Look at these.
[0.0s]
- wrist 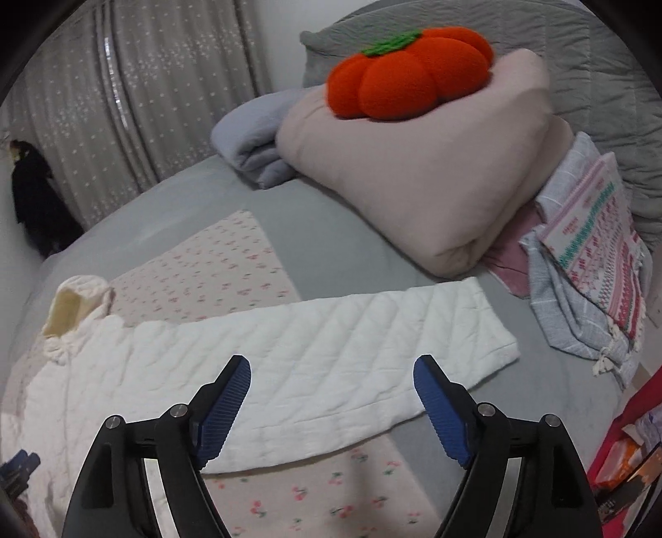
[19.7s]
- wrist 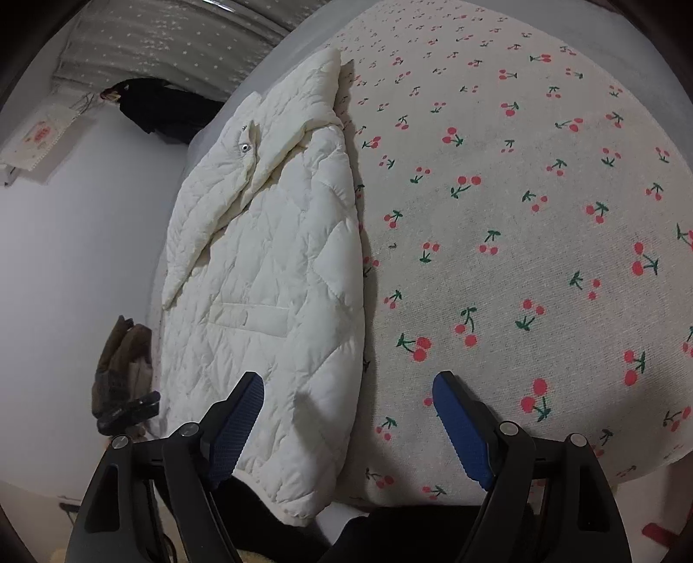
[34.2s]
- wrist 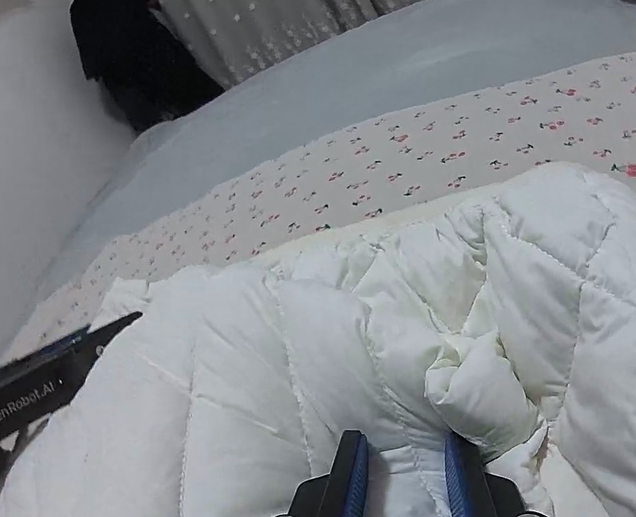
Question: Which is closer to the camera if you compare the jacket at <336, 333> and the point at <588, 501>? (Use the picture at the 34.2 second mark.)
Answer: In the depth comparison of the jacket at <336, 333> and the point at <588, 501>, the closer one is the point at <588, 501>.

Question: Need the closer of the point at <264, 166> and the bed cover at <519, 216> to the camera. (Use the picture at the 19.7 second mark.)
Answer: Looking at the point at <264, 166> and the bed cover at <519, 216>, the camera sits closer to the bed cover at <519, 216>.

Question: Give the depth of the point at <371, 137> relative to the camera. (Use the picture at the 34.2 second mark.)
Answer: The point at <371, 137> has a depth from the camera of 403 millimeters.

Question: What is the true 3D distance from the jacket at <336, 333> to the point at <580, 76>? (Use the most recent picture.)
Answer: In the real scene, the jacket at <336, 333> and the point at <580, 76> are separated by 343 millimeters, point to point.

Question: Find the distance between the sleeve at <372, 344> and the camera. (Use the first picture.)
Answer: The sleeve at <372, 344> sits 256 millimeters from the camera.

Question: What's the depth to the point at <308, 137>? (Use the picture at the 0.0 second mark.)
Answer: The estimated depth of the point at <308, 137> from the camera is 452 millimeters.

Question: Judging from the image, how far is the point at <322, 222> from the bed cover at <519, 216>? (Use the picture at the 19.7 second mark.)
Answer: distance from the point at <322, 222> to the bed cover at <519, 216> is roughly 109 millimeters

